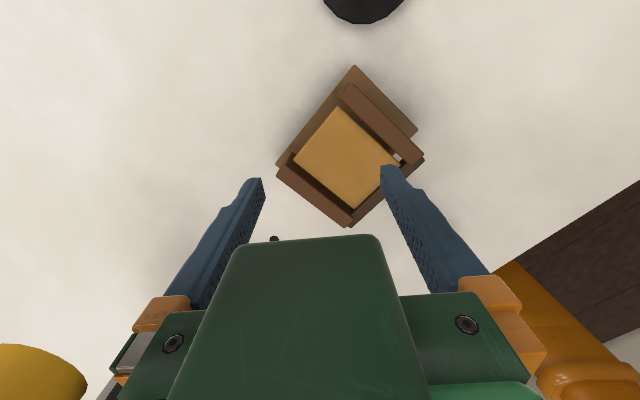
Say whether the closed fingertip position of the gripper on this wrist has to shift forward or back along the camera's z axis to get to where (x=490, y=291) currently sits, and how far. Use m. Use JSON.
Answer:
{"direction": "back", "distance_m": 0.099}

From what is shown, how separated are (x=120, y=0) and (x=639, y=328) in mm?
2769

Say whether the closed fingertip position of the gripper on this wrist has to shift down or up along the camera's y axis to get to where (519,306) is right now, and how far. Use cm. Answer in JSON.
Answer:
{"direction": "down", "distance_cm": 4.2}

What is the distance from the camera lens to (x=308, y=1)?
241mm

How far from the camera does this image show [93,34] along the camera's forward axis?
26.0 cm

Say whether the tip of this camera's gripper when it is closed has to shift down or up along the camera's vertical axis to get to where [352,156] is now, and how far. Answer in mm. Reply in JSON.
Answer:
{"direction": "up", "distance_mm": 28}

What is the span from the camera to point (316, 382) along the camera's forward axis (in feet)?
0.091

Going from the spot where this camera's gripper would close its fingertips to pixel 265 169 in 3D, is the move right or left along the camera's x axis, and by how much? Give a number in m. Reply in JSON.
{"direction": "left", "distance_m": 0.073}

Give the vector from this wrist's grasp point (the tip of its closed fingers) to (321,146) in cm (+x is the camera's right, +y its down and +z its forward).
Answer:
(0.1, -3.7, 5.5)

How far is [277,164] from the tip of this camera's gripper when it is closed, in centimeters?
13.8

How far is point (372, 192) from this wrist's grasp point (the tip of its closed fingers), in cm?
9.0

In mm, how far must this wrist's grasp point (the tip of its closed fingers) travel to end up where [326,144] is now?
67

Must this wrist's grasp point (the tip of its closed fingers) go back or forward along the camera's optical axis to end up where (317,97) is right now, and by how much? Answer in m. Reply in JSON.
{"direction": "forward", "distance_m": 0.112}

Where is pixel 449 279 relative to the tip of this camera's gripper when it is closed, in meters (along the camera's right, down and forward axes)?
(0.041, 0.038, -0.091)

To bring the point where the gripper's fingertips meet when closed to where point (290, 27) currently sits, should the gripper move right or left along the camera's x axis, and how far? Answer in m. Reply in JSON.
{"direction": "left", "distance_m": 0.031}

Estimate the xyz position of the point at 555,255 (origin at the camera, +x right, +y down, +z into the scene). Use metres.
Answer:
(1.280, 0.302, 1.313)

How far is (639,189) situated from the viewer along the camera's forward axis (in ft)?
3.714

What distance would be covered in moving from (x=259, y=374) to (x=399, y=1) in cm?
30.5

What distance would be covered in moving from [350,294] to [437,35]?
12.00 inches

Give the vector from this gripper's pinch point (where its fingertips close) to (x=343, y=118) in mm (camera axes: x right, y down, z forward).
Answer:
(20, -59, 44)
